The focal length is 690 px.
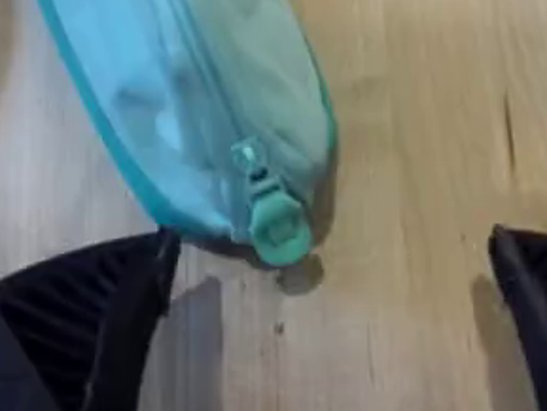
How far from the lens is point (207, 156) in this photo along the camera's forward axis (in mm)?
214

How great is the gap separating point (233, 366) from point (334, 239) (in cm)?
5.9

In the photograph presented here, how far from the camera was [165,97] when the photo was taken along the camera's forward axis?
0.216m

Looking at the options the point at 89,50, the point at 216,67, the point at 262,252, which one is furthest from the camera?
the point at 89,50

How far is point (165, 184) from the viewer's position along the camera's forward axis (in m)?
0.241

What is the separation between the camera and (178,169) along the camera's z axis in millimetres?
234

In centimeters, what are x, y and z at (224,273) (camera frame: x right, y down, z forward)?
(-1.8, 2.6, 26.1)

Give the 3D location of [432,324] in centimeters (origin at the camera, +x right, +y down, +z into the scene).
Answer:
(5.8, 4.4, 25.0)

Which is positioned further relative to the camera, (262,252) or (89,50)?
(89,50)

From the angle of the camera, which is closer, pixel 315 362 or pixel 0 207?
pixel 315 362

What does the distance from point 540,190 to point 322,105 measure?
0.091 metres

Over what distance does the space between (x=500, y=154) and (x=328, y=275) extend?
3.24 inches

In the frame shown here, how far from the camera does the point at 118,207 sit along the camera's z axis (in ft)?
0.891

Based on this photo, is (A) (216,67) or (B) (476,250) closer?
(A) (216,67)

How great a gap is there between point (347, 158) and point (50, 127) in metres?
0.118

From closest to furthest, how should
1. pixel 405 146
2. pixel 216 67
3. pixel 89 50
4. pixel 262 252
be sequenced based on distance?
pixel 216 67
pixel 262 252
pixel 89 50
pixel 405 146

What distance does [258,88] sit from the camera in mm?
213

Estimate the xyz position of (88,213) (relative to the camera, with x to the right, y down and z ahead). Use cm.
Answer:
(-7.0, 0.3, 27.2)

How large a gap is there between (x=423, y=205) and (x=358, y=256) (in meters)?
0.032

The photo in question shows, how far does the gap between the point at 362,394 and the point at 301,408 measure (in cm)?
2.2

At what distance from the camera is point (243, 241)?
23.2 cm

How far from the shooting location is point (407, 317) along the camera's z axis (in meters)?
0.251

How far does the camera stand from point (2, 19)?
29.8 centimetres
